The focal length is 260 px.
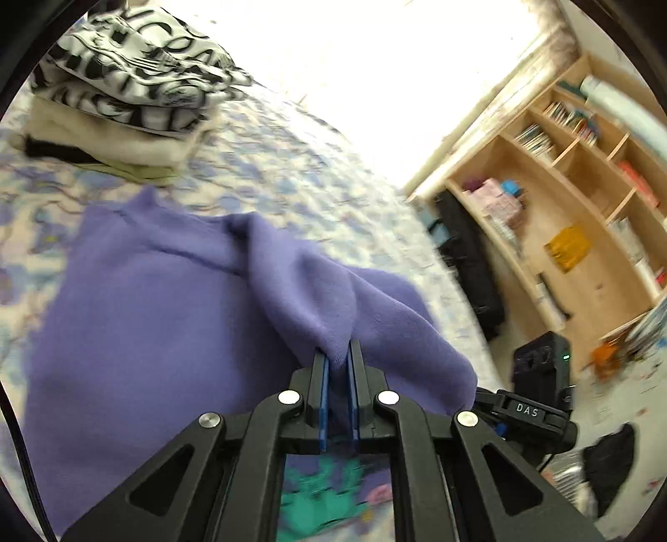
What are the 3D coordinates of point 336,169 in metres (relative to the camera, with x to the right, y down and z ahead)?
(0.012, -0.325, 0.684)

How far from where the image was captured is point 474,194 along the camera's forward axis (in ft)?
3.962

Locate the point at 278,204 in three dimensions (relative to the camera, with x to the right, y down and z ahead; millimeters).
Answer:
(-86, -127, 394)

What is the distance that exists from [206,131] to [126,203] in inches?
12.30

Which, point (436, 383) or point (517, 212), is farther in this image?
point (517, 212)

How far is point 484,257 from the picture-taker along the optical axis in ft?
3.562

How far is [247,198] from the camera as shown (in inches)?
13.82

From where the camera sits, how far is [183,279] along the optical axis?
174mm

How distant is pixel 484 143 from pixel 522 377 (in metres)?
1.406

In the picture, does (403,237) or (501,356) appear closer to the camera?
(403,237)

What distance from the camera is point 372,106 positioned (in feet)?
3.524

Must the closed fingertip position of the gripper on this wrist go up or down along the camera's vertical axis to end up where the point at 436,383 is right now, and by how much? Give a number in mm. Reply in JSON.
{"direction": "down", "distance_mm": 26}

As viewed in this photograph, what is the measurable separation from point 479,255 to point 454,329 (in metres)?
0.661

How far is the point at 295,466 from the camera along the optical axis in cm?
15.2

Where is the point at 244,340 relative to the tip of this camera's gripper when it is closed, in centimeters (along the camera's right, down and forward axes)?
(-6.5, 0.8, 5.0)

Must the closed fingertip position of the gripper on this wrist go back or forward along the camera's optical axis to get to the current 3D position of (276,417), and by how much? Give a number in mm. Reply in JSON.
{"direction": "back", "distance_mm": 61}

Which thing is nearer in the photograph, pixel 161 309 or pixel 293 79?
pixel 161 309

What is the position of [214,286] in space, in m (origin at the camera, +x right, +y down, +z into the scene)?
(-0.094, 0.002, 0.191)

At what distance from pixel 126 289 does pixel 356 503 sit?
23.8cm

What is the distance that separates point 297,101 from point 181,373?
4.298ft

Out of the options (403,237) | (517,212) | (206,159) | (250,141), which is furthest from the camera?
(517,212)

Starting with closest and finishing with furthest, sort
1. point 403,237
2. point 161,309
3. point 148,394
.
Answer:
point 148,394 → point 161,309 → point 403,237

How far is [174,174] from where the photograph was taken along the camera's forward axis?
0.845 feet

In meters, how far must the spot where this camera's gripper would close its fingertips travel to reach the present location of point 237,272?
0.125

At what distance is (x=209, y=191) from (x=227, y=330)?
0.225 meters

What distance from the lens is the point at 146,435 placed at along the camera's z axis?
10.1 cm

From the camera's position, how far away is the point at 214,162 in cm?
34.5
